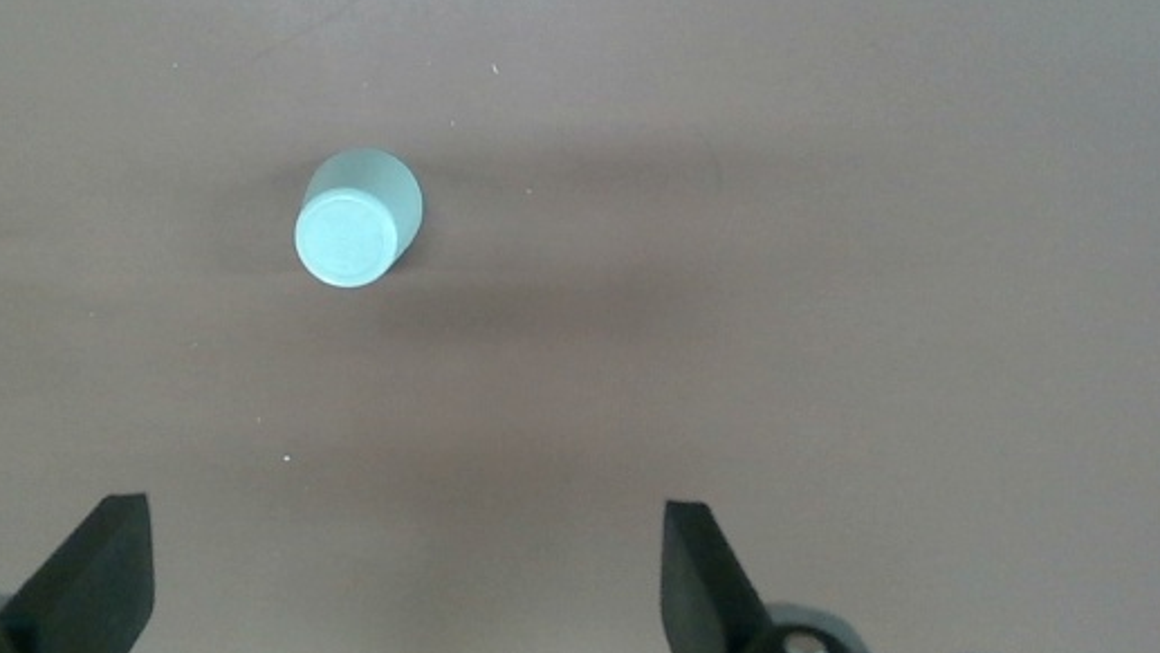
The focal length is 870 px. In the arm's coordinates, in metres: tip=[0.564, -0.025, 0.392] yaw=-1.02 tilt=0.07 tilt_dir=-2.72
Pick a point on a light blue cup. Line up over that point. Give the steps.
Light blue cup: at (360, 218)
Where the gripper would land: (454, 184)
Error right in the picture ≈ -0.050 m
Error up in the picture ≈ -0.005 m
Picture right, in the arm's axes = (cos(yaw), sin(yaw)) = (cos(-1.02), sin(-1.02)) = (0.523, -0.852)
Picture up, in the arm's axes = (-sin(yaw), cos(yaw)) = (0.852, 0.523)
Move = error right × picture right + error up × picture up = -0.050 × (0.523, -0.852) + (-0.005) × (0.852, 0.523) = (-0.030, 0.040) m
Target = tip + move = (0.564, -0.025) + (-0.030, 0.040) = (0.534, 0.015) m
Length of the move = √((-0.030)² + 0.040²) = 0.050 m
Lined up already (within 0.02 m)? 0.050 ≥ 0.02, so no
